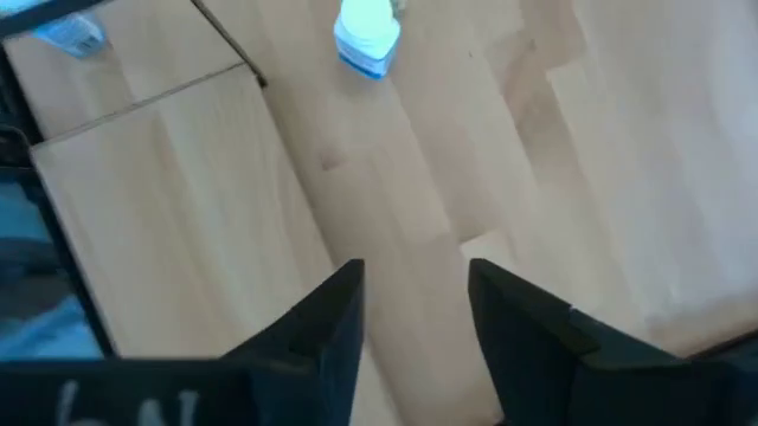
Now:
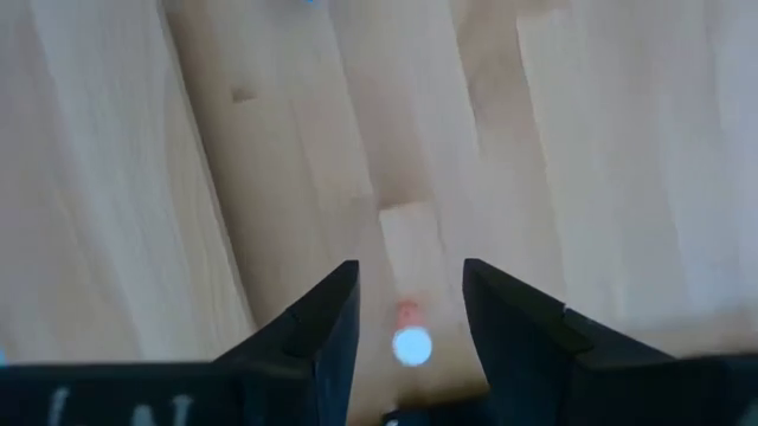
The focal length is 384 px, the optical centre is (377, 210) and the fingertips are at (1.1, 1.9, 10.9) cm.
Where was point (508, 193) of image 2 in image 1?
[565, 214]
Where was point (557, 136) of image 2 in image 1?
[596, 162]
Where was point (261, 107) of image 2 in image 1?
[347, 171]
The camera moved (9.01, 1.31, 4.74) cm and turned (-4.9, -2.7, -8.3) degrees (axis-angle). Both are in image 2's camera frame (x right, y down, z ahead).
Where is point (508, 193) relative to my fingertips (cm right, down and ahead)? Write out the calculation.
Same point in image 1: (565, 214)
Lens distortion: small
Corrected for the turn = (565, 214) rotated by (4.9, 2.7, 8.3) degrees = (588, 210)
Parallax in x = 588 − 508 = 80 px
Pixels from centre = 588 − 377 = 211 px
Depth = (focal length × move right − pixels from centre × move ahead) / parallax = (384 × 9.01 − 211 × 4.74) / 80 = (3459.84 − 1000.14) / 80 = 2459.7 / 80 = 30.7 cm
Right of the camera = (x − centre x) × depth / focal length = (508 − 377) × 30.7 / 384 = 10.5 cm
Down from the camera = (y − centre y) × depth / focal length = (193 − 210) × 30.7 / 384 = -1.4 cm
From the fingertips = (right, down, depth) − fingertips = (10.5, -1.4, 30.7) − (1.1, 1.9, 10.9) = (9.4, -3.3, 19.8) cm
Is that point where the fingertips would close? no
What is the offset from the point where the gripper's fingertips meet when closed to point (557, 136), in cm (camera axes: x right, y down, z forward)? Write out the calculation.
Same point in image 1: (596, 162)
Lens distortion: small
Corrected for the turn = (596, 162) rotated by (4.9, 2.7, 8.3) degrees = (631, 161)
Parallax in x = 631 − 557 = 74 px
Pixels from centre = 631 − 377 = 254 px
Depth = (focal length × move right − pixels from centre × move ahead) / parallax = (384 × 9.01 − 254 × 4.74) / 74 = (3459.84 − 1203.96) / 74 = 2255.88 / 74 = 30.5 cm
Right of the camera = (x − centre x) × depth / focal length = (557 − 377) × 30.5 / 384 = 14.3 cm
Down from the camera = (y − centre y) × depth / focal length = (136 − 210) × 30.5 / 384 = -5.9 cm
From the fingertips = (right, down, depth) − fingertips = (14.3, -5.9, 30.5) − (1.1, 1.9, 10.9) = (13.2, -7.8, 19.6) cm
Is that point where the fingertips would close? no
